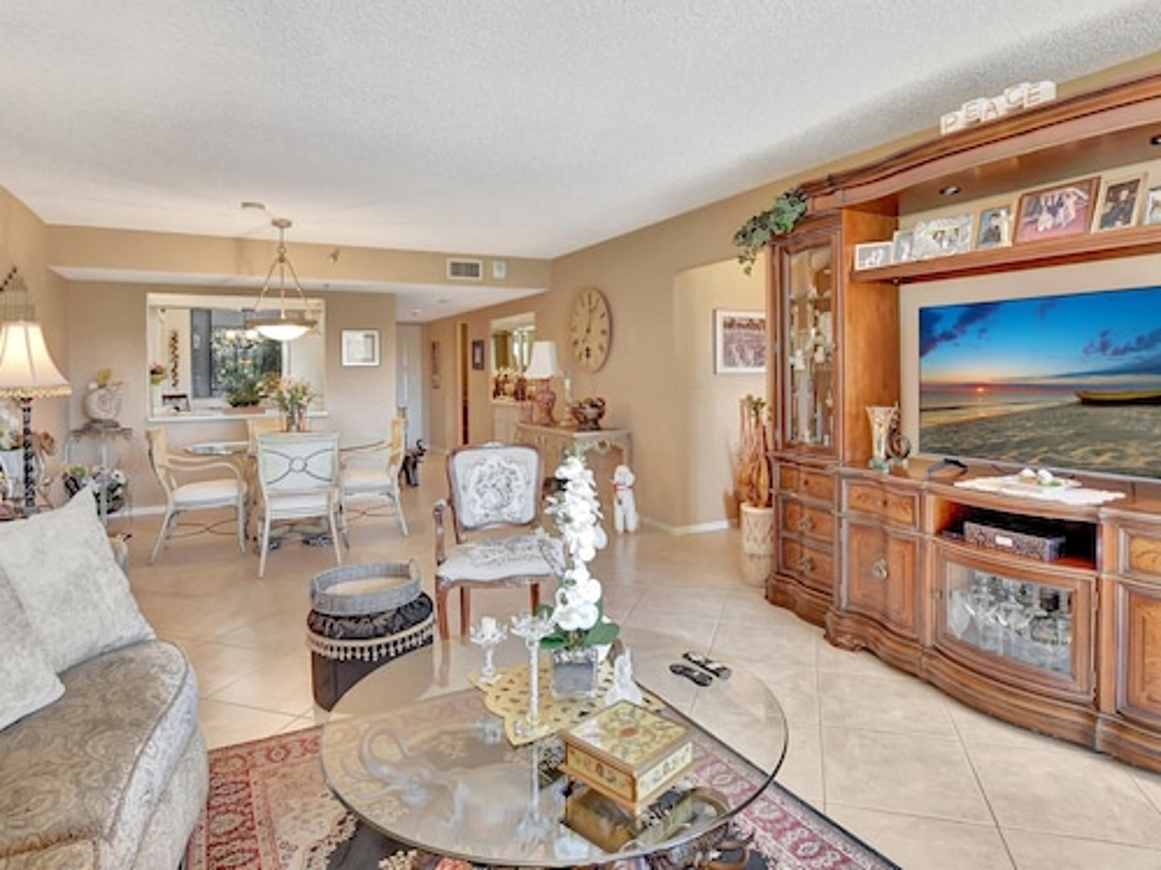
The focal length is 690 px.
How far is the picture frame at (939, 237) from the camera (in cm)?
297.7
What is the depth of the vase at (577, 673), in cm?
178.5
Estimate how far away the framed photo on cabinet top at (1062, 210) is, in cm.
260.9
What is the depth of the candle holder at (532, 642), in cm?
179.3
